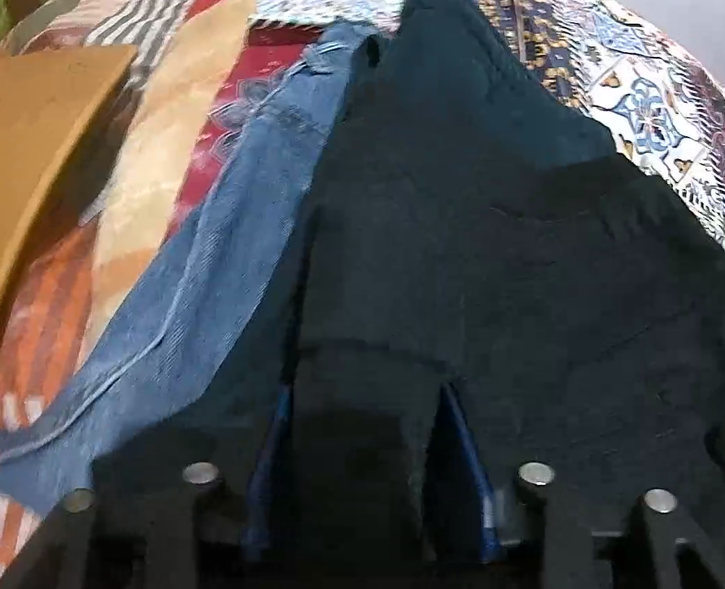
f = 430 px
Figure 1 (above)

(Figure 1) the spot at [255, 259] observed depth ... 15.6 cm
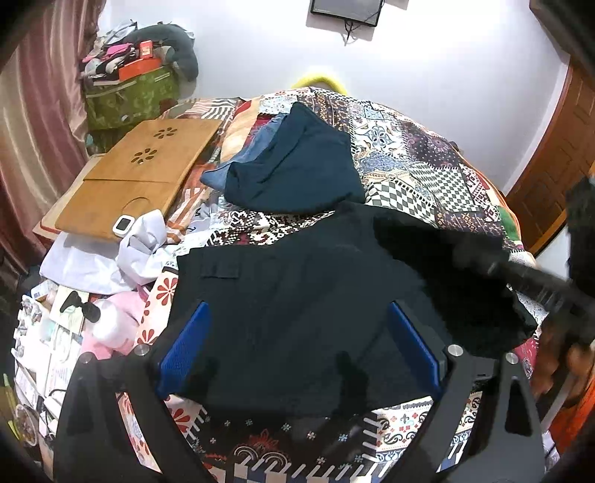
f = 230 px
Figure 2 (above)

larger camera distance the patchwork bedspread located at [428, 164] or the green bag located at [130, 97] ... the green bag
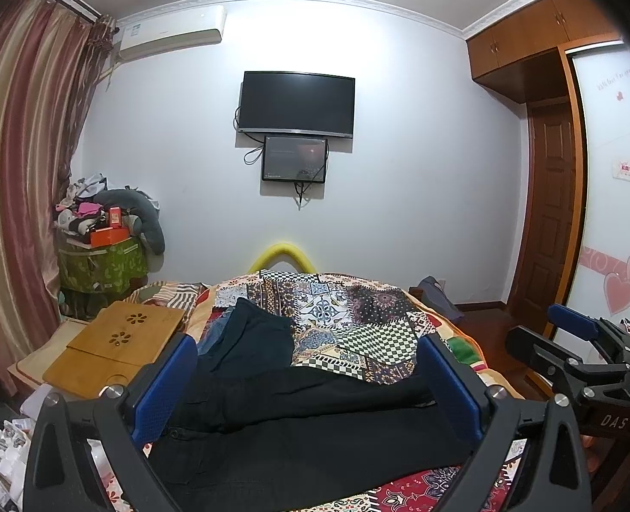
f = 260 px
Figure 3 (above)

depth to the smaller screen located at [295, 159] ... 154.7 cm
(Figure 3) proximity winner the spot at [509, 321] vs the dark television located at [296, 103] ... the dark television located at [296, 103]
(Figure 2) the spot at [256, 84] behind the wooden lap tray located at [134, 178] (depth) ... 83.0 cm
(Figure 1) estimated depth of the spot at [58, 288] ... 23.7 cm
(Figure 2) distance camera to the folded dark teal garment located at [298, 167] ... 44.7 cm
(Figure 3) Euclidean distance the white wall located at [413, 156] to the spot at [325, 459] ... 186.2 cm
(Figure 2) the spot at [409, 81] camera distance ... 115.2 cm
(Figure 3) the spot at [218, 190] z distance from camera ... 160.6 cm
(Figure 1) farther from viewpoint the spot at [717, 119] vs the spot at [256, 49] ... the spot at [717, 119]
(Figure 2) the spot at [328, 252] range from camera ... 25.1 cm
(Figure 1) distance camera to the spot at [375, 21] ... 25.4 cm
